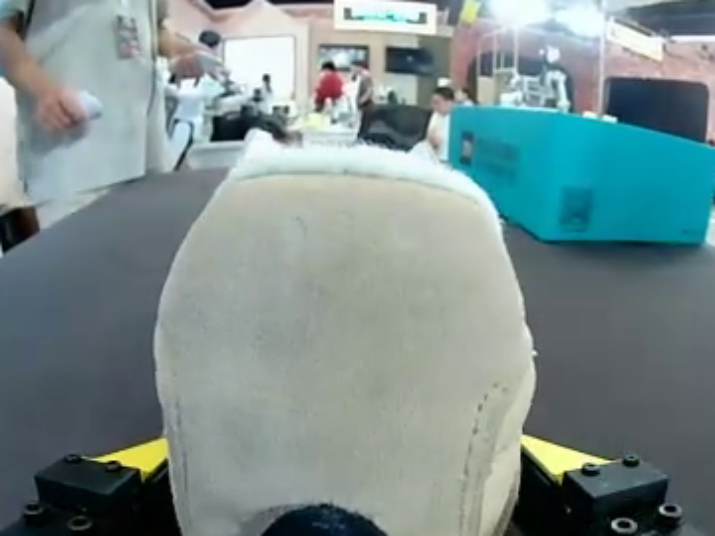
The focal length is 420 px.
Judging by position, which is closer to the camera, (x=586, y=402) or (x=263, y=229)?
(x=263, y=229)

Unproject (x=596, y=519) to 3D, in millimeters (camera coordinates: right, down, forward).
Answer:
(45, 47, 59)

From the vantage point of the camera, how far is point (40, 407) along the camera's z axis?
163 mm

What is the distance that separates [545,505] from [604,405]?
132 mm

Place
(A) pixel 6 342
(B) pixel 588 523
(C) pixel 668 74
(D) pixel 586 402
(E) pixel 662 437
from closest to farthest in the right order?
1. (B) pixel 588 523
2. (E) pixel 662 437
3. (D) pixel 586 402
4. (A) pixel 6 342
5. (C) pixel 668 74

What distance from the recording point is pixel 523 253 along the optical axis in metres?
0.384

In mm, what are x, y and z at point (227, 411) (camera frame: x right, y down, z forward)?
(-20, 22, 59)

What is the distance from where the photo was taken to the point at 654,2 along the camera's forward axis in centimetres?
412.2

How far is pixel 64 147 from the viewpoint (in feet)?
2.319

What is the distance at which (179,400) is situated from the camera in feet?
0.197

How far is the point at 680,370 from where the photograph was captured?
19.8 cm

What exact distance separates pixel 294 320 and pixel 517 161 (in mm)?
475

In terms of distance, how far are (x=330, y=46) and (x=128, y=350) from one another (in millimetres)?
6489

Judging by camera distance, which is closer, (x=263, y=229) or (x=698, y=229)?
(x=263, y=229)

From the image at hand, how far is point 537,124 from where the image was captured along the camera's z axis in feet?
1.346

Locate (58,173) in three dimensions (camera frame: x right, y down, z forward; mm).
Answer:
(-641, -212, 718)

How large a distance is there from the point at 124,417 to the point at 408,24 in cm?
671.8

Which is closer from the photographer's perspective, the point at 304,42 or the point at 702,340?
the point at 702,340

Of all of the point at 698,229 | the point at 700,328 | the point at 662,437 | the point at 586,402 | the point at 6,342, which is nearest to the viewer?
the point at 662,437

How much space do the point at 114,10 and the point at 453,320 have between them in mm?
1015

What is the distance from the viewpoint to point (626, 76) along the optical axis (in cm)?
456.7

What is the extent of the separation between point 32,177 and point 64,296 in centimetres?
65.2

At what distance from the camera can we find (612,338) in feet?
0.774
